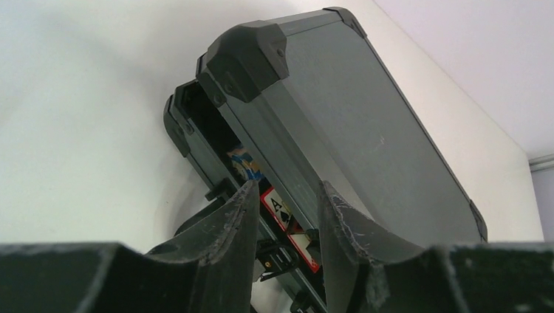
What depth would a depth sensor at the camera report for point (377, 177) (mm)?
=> 237 mm
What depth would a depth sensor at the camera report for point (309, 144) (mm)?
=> 202 mm
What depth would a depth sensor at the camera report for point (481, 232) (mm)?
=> 348 mm
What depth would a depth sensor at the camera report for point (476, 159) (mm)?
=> 639 mm
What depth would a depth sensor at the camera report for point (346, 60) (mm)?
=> 278 mm
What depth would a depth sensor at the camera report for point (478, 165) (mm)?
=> 637 mm
